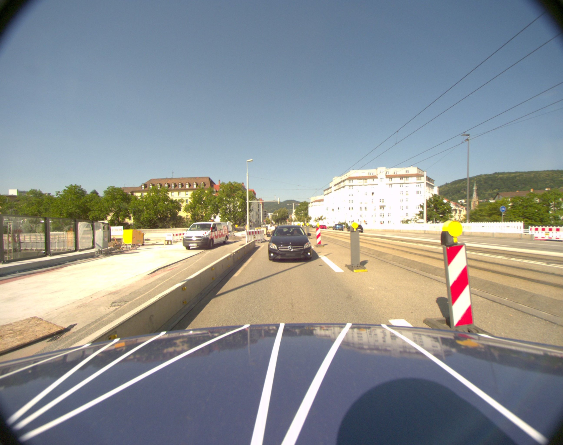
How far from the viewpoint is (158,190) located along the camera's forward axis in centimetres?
6942

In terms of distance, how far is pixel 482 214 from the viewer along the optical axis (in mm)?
55125

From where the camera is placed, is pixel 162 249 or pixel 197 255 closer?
pixel 197 255

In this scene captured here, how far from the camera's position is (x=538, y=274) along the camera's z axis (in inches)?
204

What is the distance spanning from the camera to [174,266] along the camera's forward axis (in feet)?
29.7

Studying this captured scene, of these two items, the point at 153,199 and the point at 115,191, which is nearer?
the point at 153,199

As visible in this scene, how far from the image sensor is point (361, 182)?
79109 mm

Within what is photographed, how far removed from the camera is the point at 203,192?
68.8 metres

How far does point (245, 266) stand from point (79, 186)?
94.6 metres

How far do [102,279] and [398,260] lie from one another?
412 inches

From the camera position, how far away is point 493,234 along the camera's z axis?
60.6ft

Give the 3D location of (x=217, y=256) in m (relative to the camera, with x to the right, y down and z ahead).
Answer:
(-3.60, 1.73, 10.93)

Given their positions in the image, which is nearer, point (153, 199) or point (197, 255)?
point (197, 255)

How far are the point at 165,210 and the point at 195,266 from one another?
69673mm

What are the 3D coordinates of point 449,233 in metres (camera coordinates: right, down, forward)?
(19.82, 0.98, 23.47)

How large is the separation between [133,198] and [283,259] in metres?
78.0

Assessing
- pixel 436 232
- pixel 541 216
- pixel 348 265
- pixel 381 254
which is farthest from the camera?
pixel 541 216

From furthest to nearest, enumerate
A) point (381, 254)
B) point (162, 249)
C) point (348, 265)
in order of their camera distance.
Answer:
1. point (162, 249)
2. point (381, 254)
3. point (348, 265)

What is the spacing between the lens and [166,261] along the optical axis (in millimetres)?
10152

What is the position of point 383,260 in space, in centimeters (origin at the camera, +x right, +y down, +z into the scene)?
(400, 143, 782)

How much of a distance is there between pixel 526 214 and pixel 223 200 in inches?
3168

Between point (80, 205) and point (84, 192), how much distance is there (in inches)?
296

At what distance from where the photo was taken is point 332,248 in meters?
12.2
